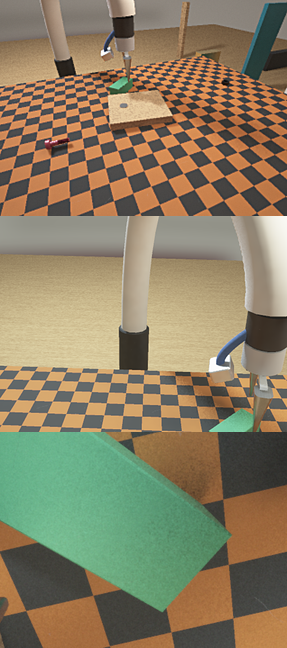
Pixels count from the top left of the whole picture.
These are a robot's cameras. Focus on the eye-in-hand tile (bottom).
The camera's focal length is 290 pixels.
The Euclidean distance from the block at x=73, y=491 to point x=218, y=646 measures 13.6 cm.
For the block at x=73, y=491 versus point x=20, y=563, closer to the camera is the block at x=73, y=491.
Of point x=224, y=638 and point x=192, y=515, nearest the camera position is point x=192, y=515.
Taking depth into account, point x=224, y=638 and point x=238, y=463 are 10.4 cm apart.
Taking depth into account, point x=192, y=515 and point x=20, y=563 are 8.9 cm apart.
